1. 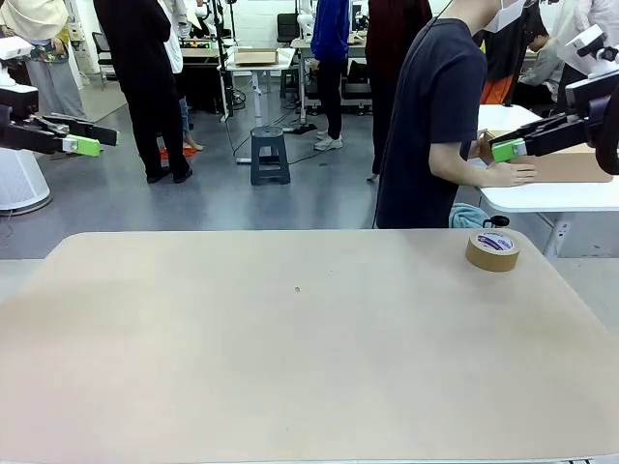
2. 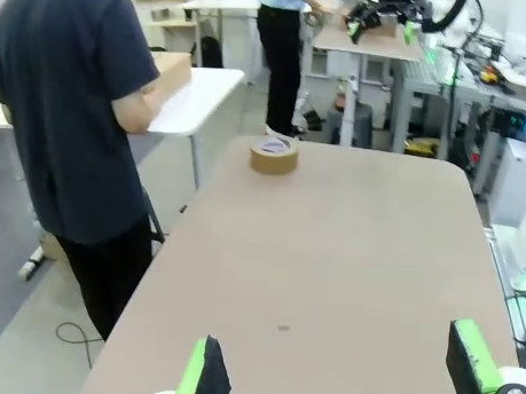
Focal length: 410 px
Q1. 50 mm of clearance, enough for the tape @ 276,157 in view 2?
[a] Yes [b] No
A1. b

